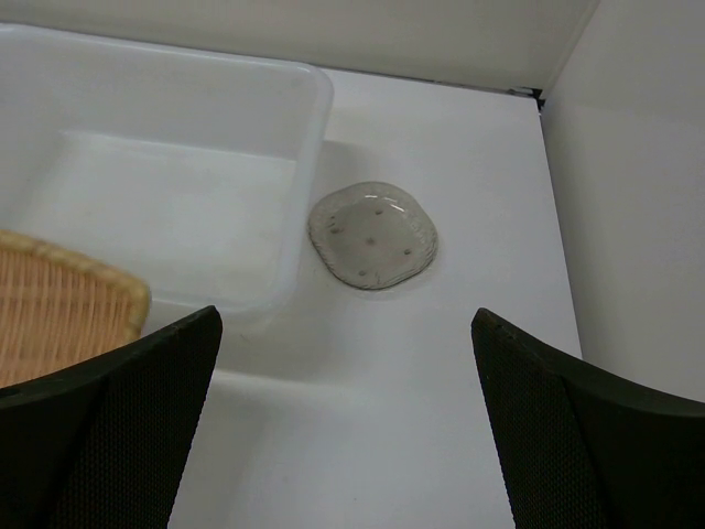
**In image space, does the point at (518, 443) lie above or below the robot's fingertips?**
below

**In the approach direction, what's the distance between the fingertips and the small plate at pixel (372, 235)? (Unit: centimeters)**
28.0

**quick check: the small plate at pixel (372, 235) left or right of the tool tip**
right

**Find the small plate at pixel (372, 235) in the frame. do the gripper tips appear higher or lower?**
lower

